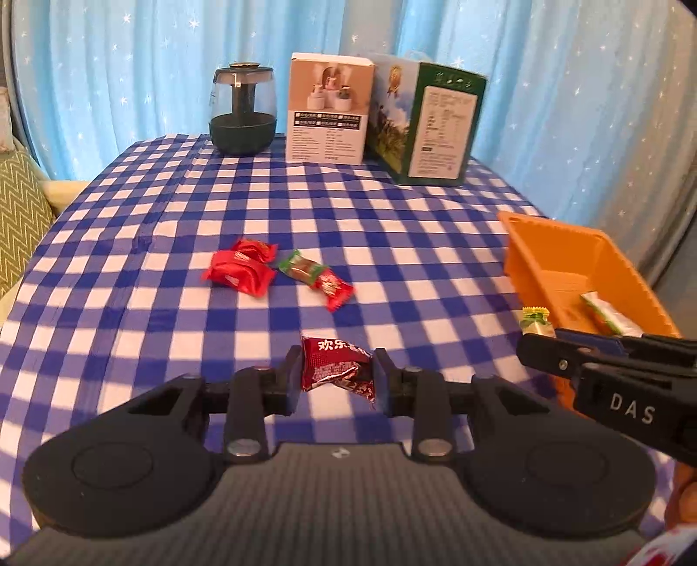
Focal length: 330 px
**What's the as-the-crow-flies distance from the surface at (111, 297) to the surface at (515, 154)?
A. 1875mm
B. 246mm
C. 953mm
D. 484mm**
C.

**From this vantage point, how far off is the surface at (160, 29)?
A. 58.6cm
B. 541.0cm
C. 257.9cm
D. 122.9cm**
A.

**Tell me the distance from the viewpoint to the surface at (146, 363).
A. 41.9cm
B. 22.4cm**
B.

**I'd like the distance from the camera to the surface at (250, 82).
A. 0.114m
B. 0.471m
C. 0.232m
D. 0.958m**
B.

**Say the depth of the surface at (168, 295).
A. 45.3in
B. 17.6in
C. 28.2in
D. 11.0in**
D.

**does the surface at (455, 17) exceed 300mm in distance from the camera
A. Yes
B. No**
A.

